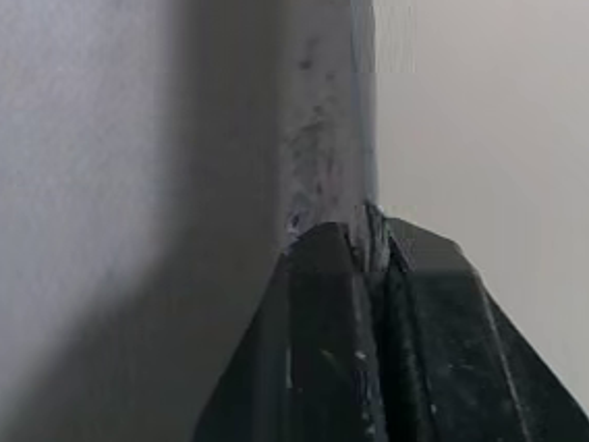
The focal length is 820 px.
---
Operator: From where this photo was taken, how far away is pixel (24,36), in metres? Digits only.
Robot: 0.109
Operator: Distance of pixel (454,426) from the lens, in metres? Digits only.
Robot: 0.063
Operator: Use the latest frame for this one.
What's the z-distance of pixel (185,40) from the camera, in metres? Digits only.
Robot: 0.113
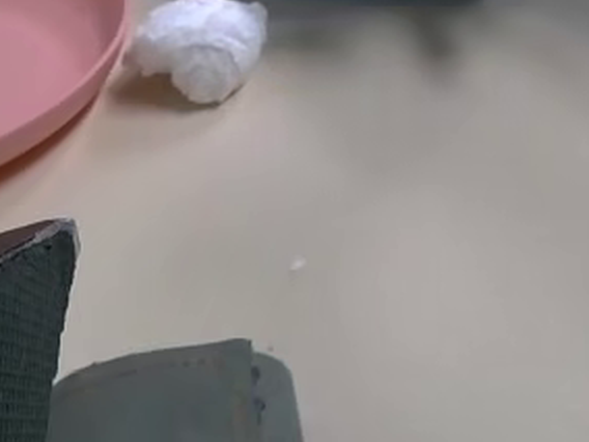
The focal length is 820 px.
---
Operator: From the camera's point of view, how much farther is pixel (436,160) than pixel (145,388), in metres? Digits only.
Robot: 0.097
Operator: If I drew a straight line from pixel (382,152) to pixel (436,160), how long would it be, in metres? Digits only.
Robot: 0.019
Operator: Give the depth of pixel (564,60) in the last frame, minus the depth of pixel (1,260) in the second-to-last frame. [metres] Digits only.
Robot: 0.218
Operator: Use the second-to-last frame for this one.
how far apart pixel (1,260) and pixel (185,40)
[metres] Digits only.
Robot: 0.039
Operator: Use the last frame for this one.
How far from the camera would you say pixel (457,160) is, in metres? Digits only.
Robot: 0.279
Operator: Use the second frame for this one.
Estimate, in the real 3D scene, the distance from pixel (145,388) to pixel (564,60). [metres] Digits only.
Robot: 0.217
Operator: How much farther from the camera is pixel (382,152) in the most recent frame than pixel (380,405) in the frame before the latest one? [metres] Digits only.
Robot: 0.219
